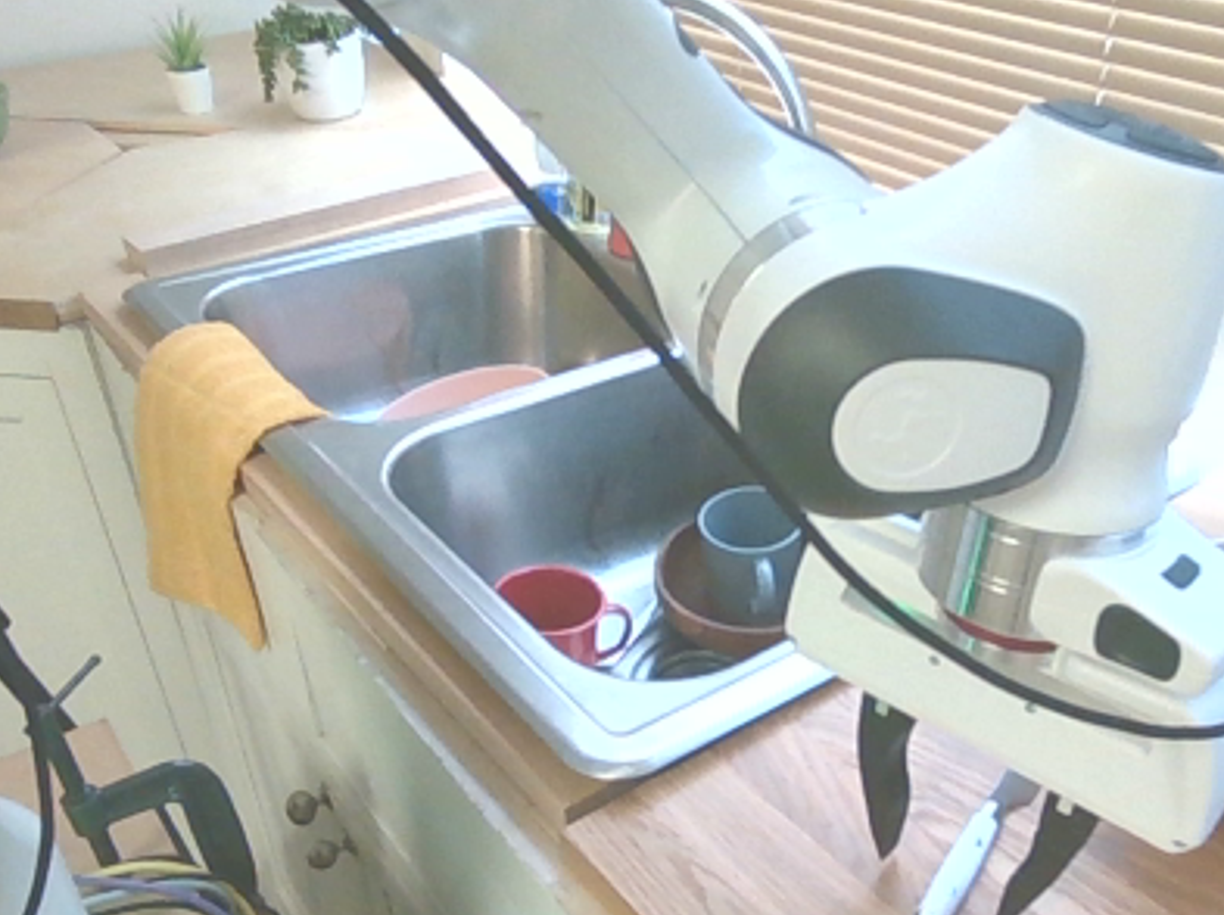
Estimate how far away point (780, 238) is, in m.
0.386
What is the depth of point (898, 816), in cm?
59.1
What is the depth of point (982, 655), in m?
0.497
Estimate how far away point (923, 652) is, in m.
0.514
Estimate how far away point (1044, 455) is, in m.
0.390
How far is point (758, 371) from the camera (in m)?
0.369
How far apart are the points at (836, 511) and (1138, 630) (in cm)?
11.8
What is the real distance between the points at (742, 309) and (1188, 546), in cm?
19.7
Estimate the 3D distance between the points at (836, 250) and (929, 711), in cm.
22.6
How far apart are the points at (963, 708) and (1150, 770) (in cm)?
7.9
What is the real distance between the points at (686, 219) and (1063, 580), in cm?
18.6
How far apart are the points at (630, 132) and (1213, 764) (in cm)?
30.2
